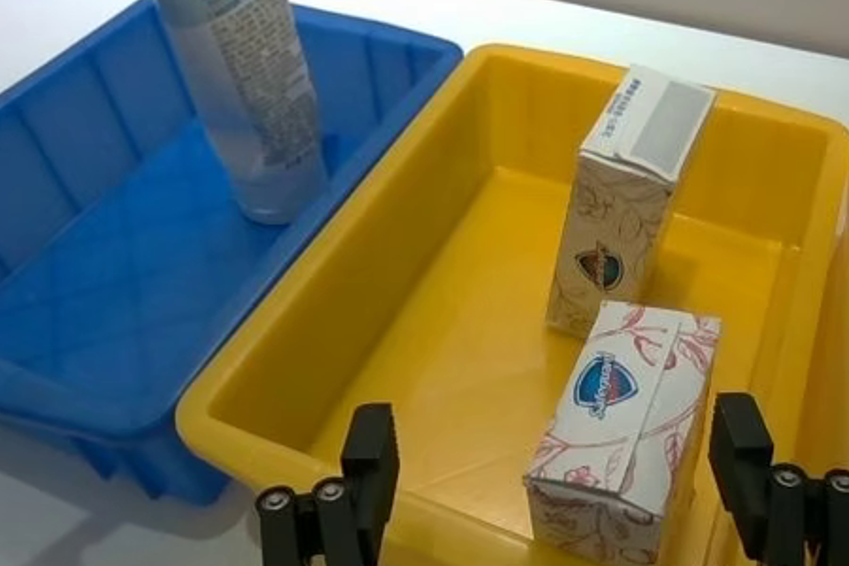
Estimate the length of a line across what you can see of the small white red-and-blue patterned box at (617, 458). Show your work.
Real span ≈ 6.9 cm
Endpoints: (581, 556), (673, 312)
Span in pixels = √((673 - 581)² + (556 - 312)²) = 261 px
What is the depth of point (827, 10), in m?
0.464
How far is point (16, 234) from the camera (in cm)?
34.3
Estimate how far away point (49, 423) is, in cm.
22.7
